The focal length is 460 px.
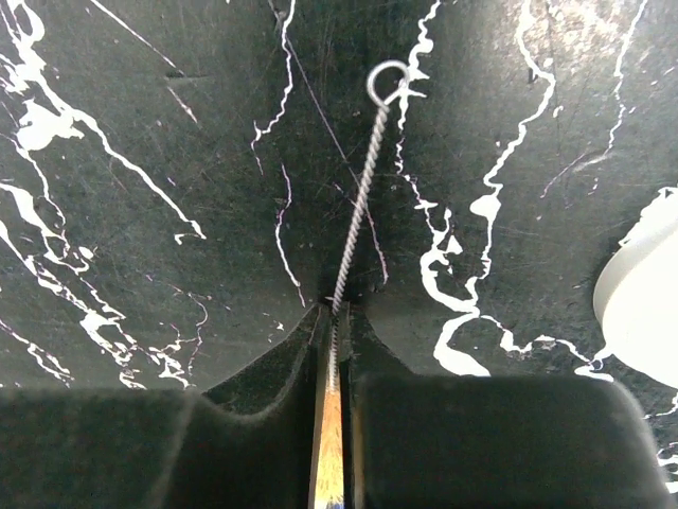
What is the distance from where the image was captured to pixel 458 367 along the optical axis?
164 millimetres

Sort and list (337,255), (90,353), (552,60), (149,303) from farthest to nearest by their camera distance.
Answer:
1. (90,353)
2. (149,303)
3. (337,255)
4. (552,60)

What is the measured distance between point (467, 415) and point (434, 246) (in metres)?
0.096

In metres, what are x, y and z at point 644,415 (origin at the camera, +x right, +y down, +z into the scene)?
(0.117, 0.061, 0.169)

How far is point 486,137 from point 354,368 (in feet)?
0.190

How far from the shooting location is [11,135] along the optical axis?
0.120 metres

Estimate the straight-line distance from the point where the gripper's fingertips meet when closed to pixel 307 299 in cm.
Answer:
0.9

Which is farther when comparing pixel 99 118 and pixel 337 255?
pixel 337 255

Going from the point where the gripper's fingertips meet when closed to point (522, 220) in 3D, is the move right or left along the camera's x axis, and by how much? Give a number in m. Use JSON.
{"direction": "right", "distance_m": 0.049}

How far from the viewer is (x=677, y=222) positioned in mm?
104

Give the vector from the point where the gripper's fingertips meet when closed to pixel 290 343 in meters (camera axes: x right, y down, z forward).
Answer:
(-0.009, 0.001, -0.042)

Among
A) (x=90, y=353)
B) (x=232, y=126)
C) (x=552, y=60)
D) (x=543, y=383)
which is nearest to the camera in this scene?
(x=543, y=383)

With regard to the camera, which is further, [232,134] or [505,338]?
[505,338]

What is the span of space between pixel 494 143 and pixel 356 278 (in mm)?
57

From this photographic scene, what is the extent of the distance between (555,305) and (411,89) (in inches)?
3.17

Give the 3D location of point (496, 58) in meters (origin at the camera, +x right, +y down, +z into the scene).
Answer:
(0.031, -0.038, 0.089)

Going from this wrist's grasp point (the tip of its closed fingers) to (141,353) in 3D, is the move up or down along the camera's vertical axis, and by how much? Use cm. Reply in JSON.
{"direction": "down", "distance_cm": 2.1}

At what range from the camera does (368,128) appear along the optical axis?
0.104 metres

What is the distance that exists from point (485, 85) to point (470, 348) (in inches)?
3.63

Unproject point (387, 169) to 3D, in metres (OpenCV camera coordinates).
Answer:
(0.012, -0.021, 0.111)

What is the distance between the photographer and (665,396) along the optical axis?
159mm

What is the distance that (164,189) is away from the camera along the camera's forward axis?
12.5 centimetres

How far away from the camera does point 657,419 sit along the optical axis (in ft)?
0.558

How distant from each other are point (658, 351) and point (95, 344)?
0.655ft

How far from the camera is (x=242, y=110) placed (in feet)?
0.347

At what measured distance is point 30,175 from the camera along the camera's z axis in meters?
0.129
